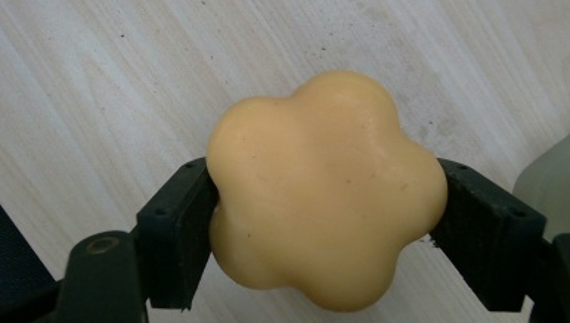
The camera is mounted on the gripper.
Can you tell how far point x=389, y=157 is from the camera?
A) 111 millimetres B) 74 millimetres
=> B) 74 millimetres
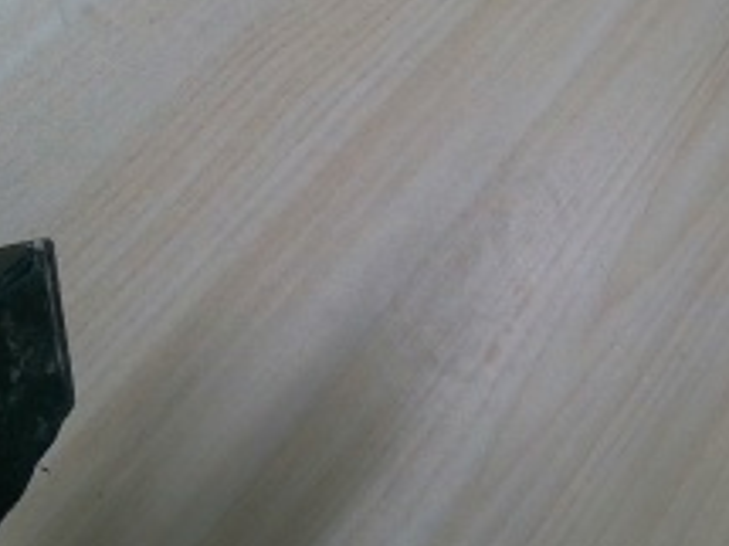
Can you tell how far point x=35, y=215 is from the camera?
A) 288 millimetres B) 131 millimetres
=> B) 131 millimetres
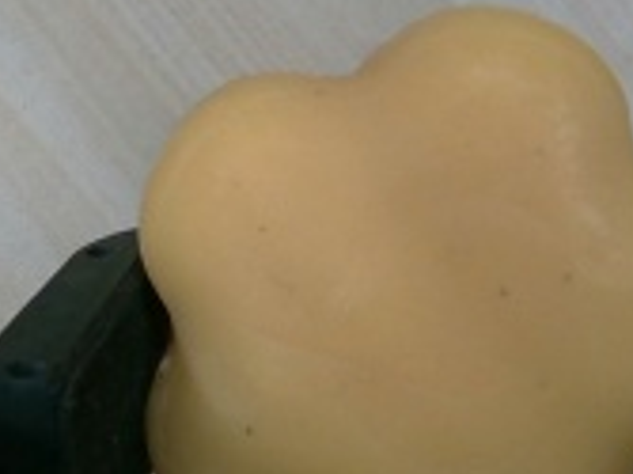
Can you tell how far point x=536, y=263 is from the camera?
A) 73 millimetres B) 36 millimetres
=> A) 73 millimetres
